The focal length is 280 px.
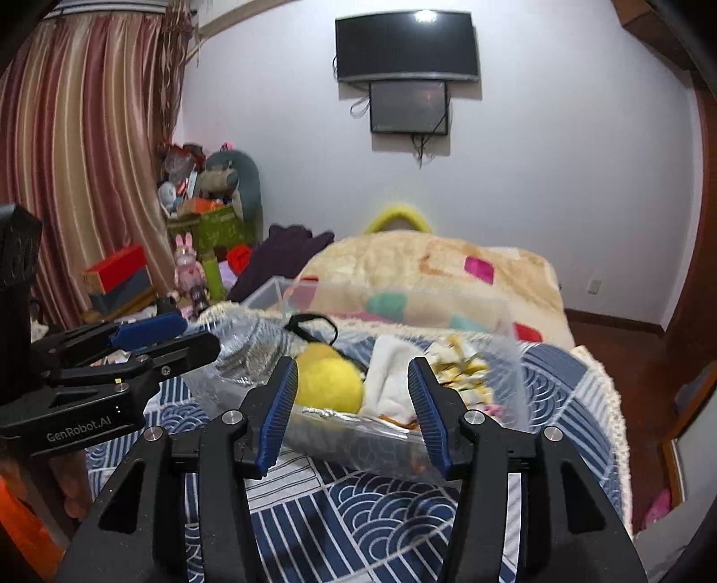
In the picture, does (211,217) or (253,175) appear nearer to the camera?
(211,217)

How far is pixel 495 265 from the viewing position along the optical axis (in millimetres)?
676

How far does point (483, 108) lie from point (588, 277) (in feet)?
3.74

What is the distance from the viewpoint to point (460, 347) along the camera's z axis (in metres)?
0.17

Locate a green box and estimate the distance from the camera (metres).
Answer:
[215,229], 1.423 metres

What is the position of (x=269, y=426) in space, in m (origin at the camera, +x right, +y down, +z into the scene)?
(-0.025, 0.039, 0.076)

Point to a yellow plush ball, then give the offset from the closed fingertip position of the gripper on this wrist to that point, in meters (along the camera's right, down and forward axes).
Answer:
(330, 381), offset (-0.014, 0.014, 0.034)

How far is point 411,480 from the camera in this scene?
16.4 cm

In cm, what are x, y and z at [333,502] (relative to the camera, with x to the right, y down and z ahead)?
(-1.3, 14.5, 15.7)

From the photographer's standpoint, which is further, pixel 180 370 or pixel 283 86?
pixel 283 86

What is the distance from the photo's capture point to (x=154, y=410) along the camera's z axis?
23.3 centimetres

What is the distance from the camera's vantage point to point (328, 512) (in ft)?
0.49

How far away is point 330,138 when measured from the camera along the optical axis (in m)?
1.36

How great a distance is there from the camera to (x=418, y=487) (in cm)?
16.0

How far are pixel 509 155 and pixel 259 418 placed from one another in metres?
1.51

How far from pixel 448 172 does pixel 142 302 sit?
154.8 centimetres

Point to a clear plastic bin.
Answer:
[507, 323]

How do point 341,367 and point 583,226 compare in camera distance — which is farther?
point 583,226

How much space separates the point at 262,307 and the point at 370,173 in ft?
4.32

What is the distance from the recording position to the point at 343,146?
1.37 metres
